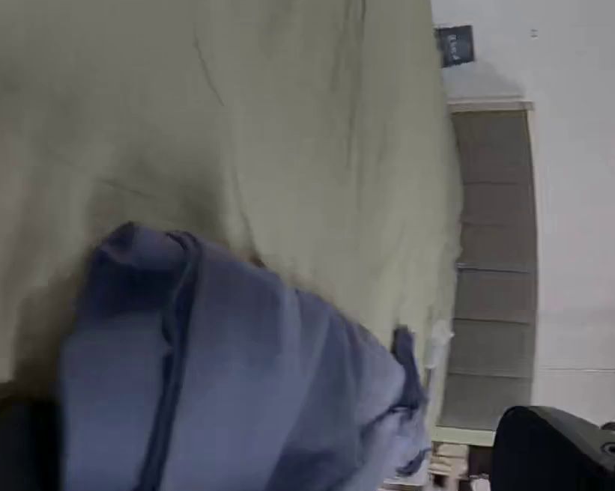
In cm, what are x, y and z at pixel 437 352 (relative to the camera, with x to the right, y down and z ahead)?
(32.0, 26.6, 100.5)

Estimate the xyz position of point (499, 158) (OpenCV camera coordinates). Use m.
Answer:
(0.669, -0.294, 1.363)

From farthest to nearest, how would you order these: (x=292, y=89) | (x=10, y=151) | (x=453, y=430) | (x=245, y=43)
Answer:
(x=453, y=430)
(x=292, y=89)
(x=245, y=43)
(x=10, y=151)

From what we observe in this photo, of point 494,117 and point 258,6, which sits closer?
point 258,6

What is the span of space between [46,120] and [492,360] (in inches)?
50.64

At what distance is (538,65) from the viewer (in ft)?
4.202

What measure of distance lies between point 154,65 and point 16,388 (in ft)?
0.312

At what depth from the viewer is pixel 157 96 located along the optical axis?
0.381ft

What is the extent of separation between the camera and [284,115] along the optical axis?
19.8 centimetres

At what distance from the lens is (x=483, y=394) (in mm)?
1134

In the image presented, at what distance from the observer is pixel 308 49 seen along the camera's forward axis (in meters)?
0.220

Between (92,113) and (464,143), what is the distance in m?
1.495

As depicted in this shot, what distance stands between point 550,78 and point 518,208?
20.86 inches

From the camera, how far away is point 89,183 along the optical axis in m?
0.097

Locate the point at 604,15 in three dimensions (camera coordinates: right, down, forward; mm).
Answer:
(950, -701, 993)

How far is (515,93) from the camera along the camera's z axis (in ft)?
4.734

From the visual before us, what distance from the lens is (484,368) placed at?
1.153m

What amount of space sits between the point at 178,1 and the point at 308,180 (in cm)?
13.1

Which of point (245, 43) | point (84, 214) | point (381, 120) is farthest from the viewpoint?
point (381, 120)

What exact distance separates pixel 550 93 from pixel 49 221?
1742 mm

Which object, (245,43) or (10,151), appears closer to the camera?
(10,151)

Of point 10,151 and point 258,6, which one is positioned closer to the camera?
point 10,151

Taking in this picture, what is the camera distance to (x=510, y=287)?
1208 mm
